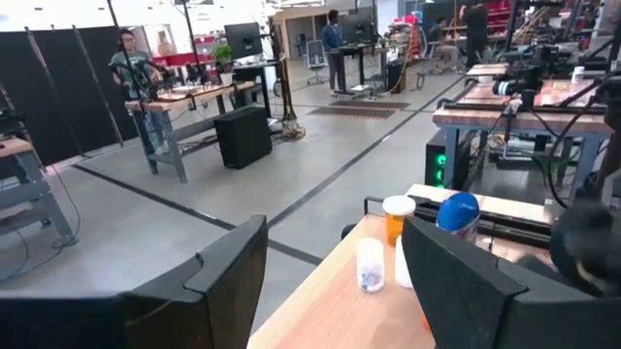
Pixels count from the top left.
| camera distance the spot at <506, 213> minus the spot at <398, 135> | -327 cm |
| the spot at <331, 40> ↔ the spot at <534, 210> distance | 520 cm |
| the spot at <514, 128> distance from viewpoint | 153 cm |
